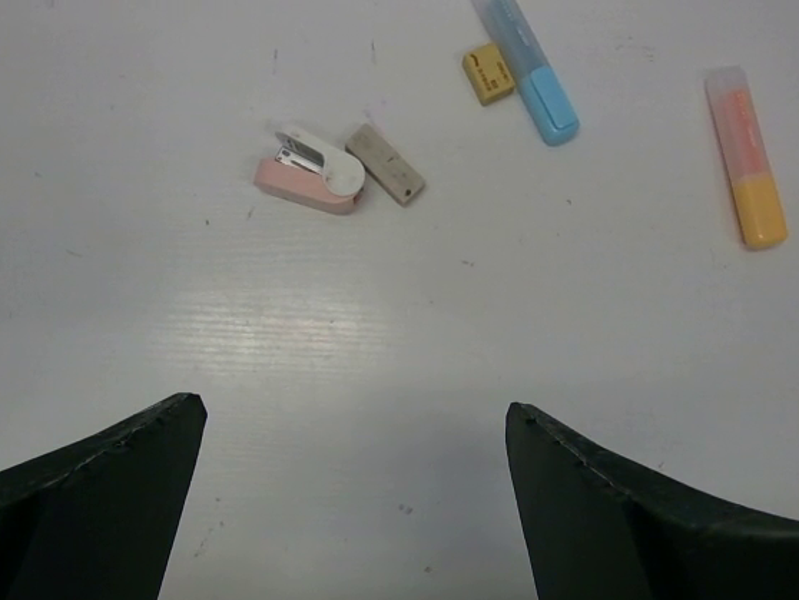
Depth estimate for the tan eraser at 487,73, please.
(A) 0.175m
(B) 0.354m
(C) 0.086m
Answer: (B) 0.354m
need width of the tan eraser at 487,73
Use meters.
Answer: 0.025m
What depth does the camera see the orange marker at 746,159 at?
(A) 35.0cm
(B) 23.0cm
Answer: (A) 35.0cm
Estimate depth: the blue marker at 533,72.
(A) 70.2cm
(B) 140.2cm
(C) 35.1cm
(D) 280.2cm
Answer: (C) 35.1cm
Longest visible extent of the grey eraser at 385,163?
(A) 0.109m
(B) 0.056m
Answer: (B) 0.056m
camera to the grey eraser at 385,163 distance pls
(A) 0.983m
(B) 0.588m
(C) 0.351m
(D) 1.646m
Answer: (C) 0.351m
